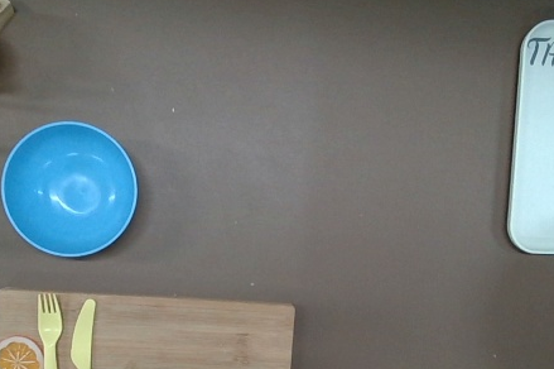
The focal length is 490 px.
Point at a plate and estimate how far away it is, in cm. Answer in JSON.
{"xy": [70, 186], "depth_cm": 52.5}
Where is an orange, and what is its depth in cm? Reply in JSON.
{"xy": [17, 362], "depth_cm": 53.3}
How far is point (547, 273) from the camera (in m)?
0.581
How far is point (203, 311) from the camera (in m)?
0.544
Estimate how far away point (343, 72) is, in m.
0.548
